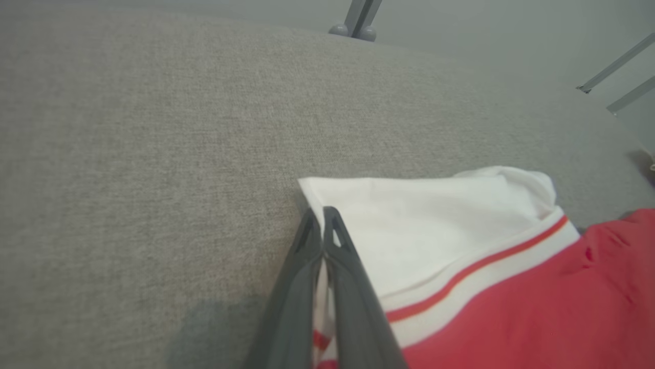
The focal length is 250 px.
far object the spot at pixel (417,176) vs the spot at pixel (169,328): the spot at pixel (417,176)
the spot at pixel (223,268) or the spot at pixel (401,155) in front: the spot at pixel (223,268)
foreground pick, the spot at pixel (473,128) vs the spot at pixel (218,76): the spot at pixel (218,76)
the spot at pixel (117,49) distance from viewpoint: 5.1 in
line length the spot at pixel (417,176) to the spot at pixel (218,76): 5.0 in
